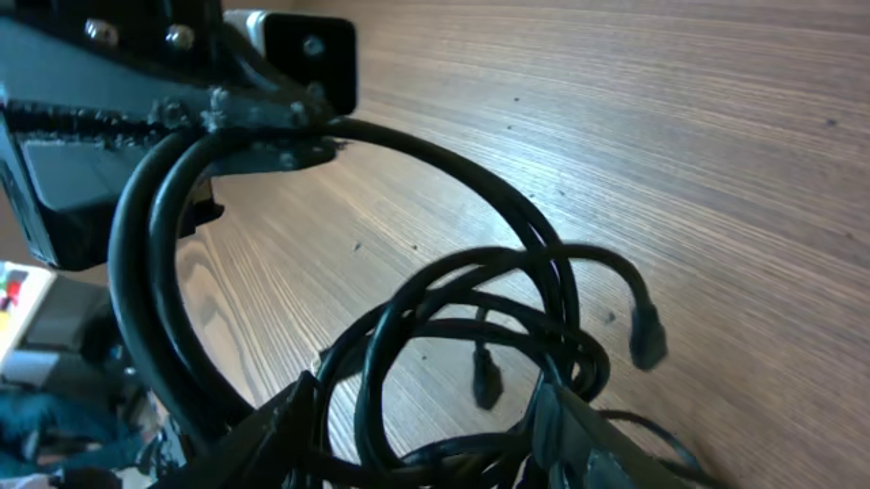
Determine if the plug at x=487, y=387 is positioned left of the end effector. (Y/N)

N

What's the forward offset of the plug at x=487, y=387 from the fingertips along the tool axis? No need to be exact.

19 centimetres more.

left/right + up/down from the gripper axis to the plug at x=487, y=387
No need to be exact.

The gripper should go 4 centimetres right and 17 centimetres down.

